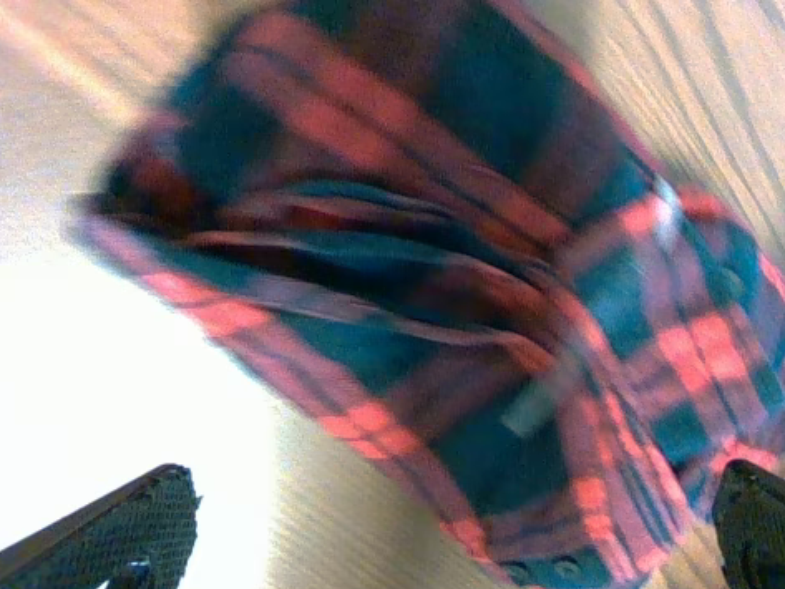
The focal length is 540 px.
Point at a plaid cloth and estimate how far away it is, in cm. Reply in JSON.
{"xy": [385, 199], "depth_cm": 18.6}
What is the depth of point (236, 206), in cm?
17.8
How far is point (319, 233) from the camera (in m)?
0.180
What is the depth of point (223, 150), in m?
0.178
